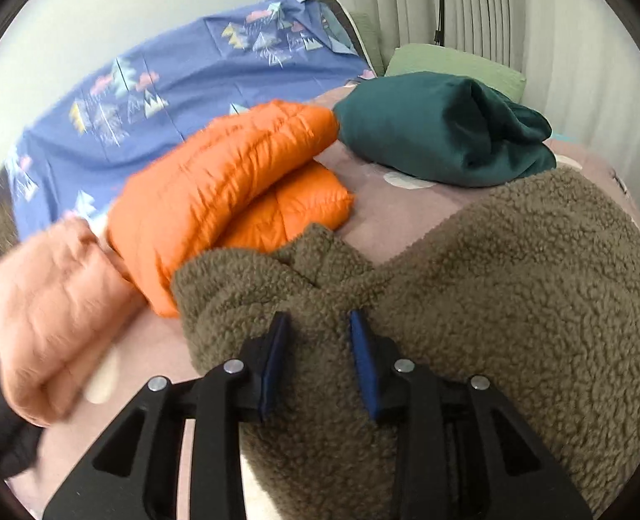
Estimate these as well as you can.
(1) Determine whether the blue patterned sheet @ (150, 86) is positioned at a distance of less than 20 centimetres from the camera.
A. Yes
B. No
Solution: B. No
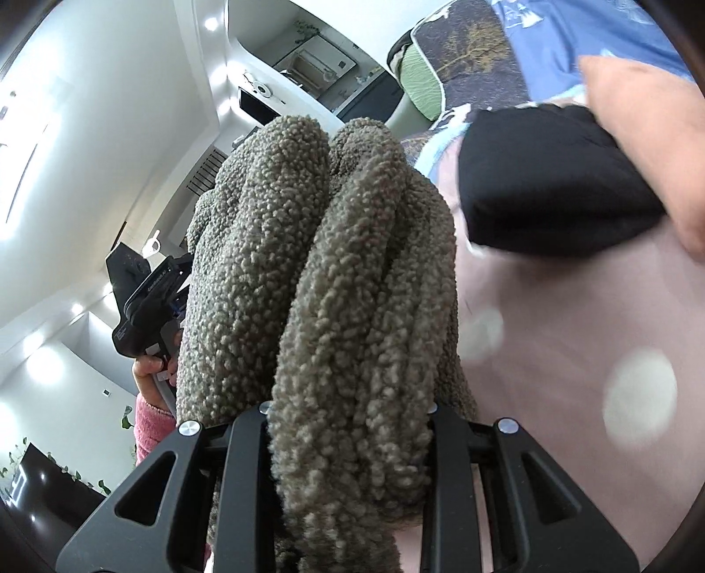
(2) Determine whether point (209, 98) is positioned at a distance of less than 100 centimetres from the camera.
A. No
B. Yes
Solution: A. No
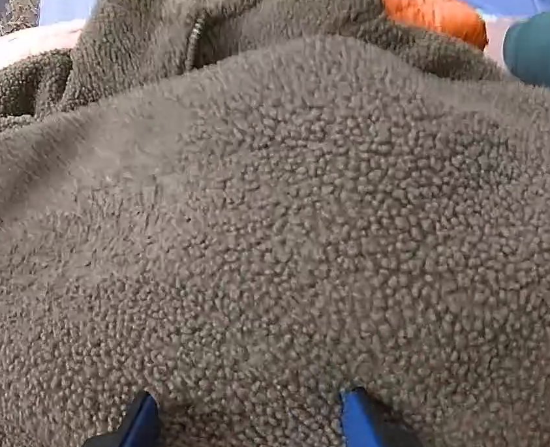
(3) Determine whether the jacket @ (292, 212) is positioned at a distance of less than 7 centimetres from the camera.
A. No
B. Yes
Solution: A. No
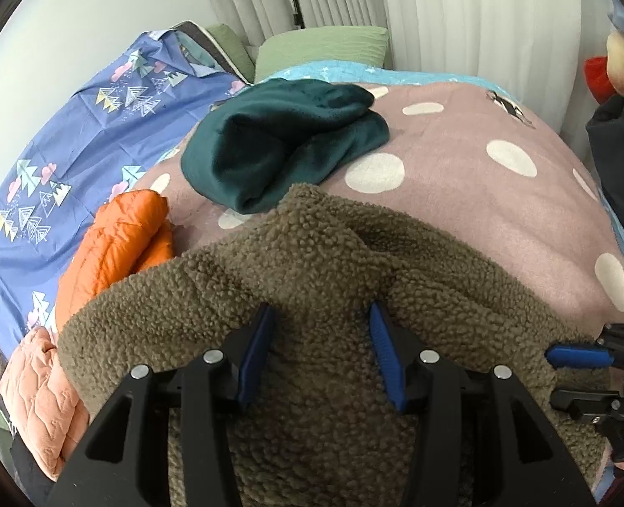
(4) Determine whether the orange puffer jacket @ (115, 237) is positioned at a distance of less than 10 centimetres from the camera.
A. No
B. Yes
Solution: A. No
